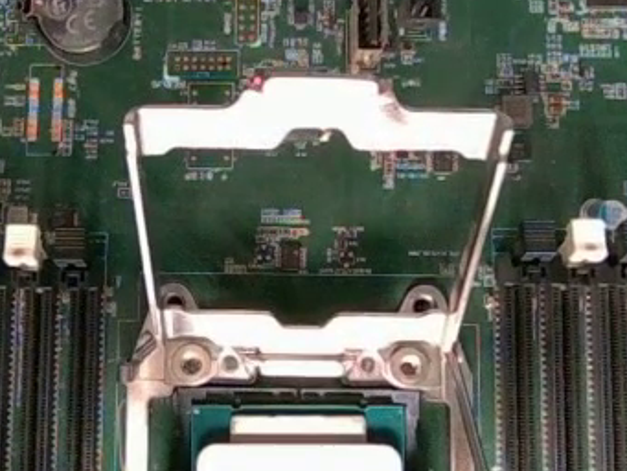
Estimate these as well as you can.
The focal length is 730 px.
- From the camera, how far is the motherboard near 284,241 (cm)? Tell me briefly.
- The motherboard near 284,241 sits about 16.5 cm away.
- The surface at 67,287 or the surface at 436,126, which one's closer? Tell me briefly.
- Looks like the surface at 436,126.
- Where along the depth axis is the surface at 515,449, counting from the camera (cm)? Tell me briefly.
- Depth: 16.3 cm.
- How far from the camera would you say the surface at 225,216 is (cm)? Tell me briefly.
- Maybe 16.5 cm.
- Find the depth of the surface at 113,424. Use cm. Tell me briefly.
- Looks like 15.9 cm.
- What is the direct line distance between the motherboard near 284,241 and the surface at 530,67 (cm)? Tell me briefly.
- About 7.0 cm.
